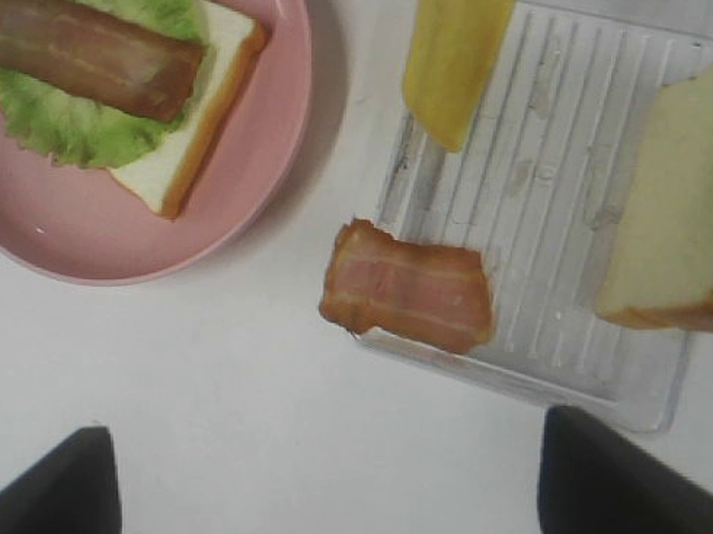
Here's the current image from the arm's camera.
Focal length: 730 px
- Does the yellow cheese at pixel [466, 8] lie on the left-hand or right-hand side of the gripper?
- Right
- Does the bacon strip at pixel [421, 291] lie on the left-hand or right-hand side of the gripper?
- Right
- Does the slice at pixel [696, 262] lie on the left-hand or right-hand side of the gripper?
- Right
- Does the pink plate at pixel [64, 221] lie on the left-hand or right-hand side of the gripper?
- Left
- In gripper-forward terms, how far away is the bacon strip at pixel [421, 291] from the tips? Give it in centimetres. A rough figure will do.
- 22 centimetres
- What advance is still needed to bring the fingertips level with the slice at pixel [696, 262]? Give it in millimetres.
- 128 millimetres
